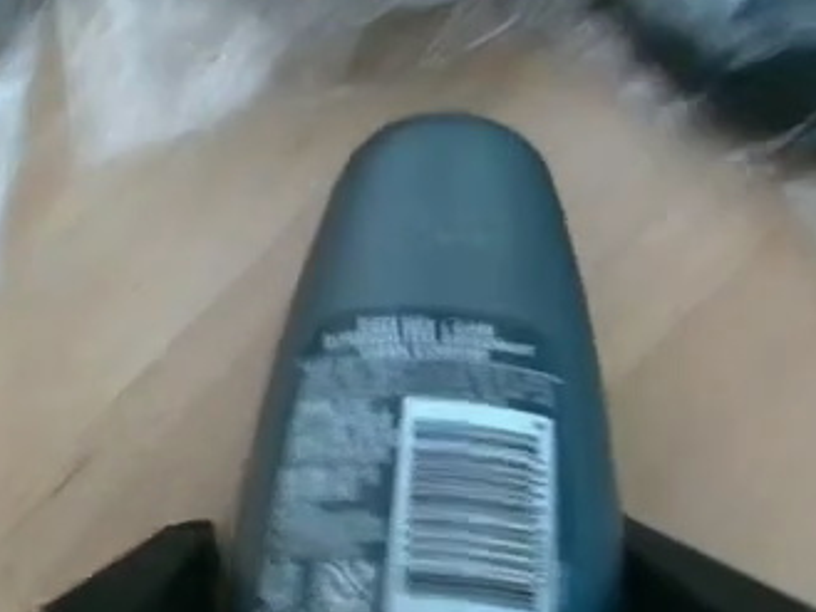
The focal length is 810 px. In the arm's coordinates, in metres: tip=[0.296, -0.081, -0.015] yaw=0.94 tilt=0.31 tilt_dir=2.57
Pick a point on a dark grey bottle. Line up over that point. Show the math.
Dark grey bottle: pixel (432, 462)
Spot straight below the gripper: (390, 538)
Gap right in the picture ≈ 0.001 m
Gap up in the picture ≈ 0.013 m
Picture right, in the arm's axes = (cos(yaw), sin(yaw)) = (cos(0.94), sin(0.94)) = (0.590, 0.808)
Picture up, in the arm's axes = (-sin(yaw), cos(yaw)) = (-0.808, 0.590)
Move = gap right × picture right + gap up × picture up = 0.001 × (0.590, 0.808) + 0.013 × (-0.808, 0.590) = (-0.010, 0.008) m
New position = tip + move = (0.296, -0.081) + (-0.010, 0.008) = (0.286, -0.073) m
Length of the move = √((-0.010)² + 0.008²) = 0.013 m
Already lined up (within 0.02 m)? 0.013 < 0.02, so yes
